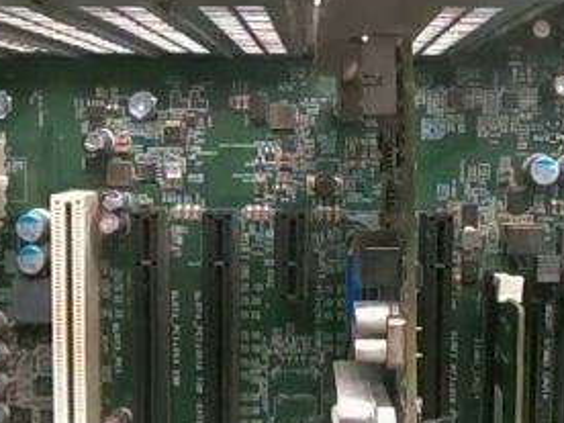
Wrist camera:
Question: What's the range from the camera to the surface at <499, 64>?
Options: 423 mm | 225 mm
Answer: 225 mm

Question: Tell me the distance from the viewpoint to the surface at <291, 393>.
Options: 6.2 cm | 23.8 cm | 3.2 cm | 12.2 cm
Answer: 23.8 cm

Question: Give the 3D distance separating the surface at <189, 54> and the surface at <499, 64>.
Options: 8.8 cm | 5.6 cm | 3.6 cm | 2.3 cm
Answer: 8.8 cm

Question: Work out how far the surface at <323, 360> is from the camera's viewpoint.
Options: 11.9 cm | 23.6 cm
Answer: 23.6 cm

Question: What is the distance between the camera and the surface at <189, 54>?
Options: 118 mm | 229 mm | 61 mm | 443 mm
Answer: 229 mm

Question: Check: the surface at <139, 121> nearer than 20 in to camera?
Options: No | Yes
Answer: Yes

